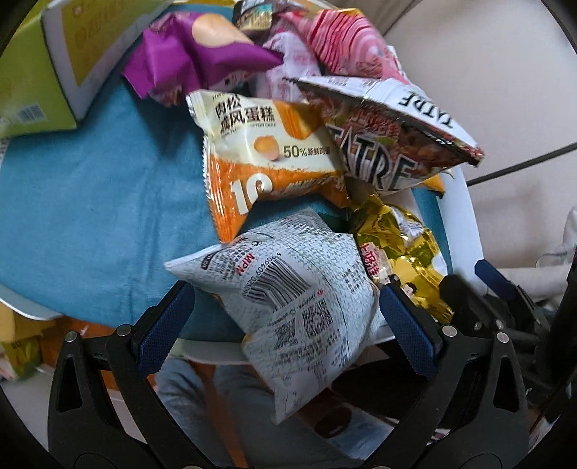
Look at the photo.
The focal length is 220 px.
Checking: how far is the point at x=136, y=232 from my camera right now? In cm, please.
~11.1 centimetres
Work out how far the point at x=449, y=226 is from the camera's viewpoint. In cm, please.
~18.9 centimetres
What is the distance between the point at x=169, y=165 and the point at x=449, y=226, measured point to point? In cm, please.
~25.9 centimetres
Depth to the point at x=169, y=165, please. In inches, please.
~5.2 inches
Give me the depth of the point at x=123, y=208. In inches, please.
~4.4 inches
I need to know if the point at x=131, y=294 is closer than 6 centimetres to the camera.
no
